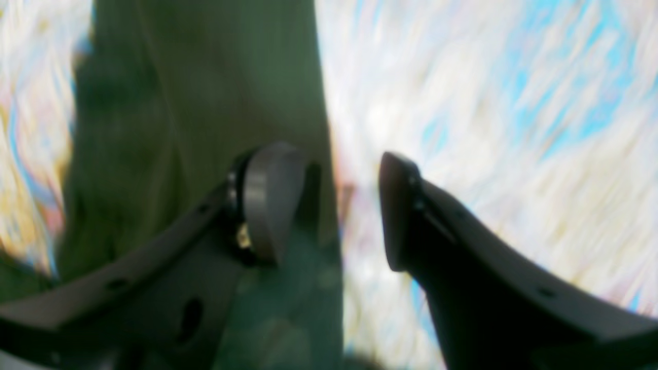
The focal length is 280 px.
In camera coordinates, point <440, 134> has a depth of 16.3 centimeters.
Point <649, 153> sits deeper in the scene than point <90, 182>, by 2.7 centimeters.
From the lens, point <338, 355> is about 16.8 centimeters away.
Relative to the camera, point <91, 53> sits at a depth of 14.6 centimeters.
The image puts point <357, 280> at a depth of 16.6 centimeters.
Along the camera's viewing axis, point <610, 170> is 17.5 centimeters out.
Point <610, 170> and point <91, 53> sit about 30.9 centimeters from each other.
